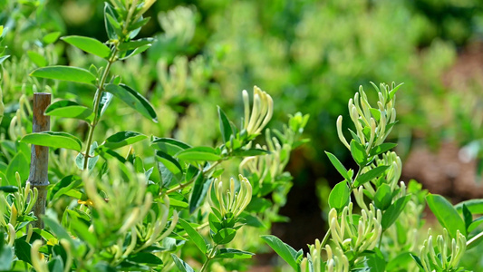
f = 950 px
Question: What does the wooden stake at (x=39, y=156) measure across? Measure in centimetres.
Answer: 1.6 cm

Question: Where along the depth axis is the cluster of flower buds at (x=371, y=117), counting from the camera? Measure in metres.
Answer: 0.856 m

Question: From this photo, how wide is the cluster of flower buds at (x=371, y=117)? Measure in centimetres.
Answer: 4.6 cm

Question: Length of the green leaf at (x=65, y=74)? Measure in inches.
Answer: 2.3 in

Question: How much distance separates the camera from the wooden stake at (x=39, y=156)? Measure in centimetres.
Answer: 90.8 cm

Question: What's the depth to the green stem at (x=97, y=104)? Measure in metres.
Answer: 0.881 m

